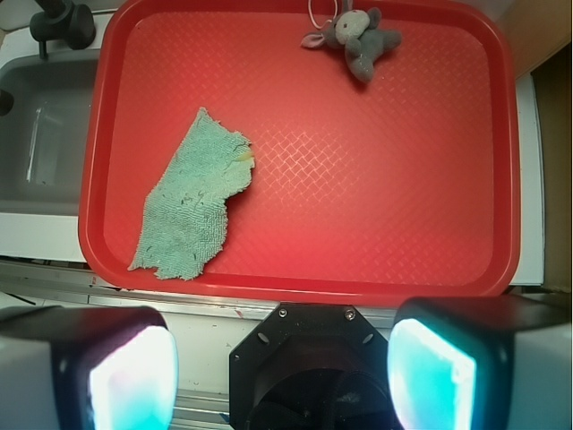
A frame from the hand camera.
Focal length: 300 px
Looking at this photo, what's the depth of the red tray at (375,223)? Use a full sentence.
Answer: The image puts the red tray at (375,223) at a depth of 273 mm.
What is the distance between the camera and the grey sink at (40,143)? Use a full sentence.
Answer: From the viewpoint of this photo, the grey sink at (40,143) is 296 mm away.
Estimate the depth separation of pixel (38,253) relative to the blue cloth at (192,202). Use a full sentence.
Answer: The range offset of pixel (38,253) beyond the blue cloth at (192,202) is 44 mm.
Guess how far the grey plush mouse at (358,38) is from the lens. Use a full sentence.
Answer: Measured from the camera, the grey plush mouse at (358,38) is 263 mm away.
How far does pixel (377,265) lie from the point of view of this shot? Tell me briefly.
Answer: Along the camera's viewing axis, pixel (377,265) is 271 mm out.
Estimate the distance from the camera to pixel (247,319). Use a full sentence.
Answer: Seen from the camera, pixel (247,319) lies at a depth of 275 mm.
